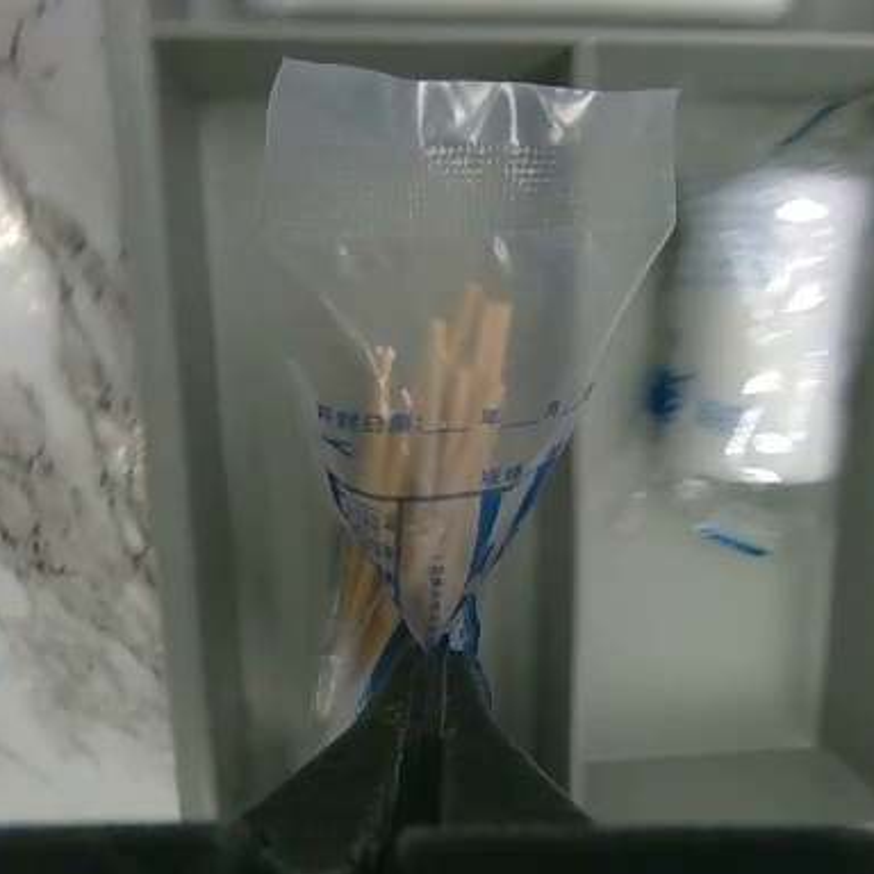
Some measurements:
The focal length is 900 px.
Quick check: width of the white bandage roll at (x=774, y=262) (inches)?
About 1.3 in across.

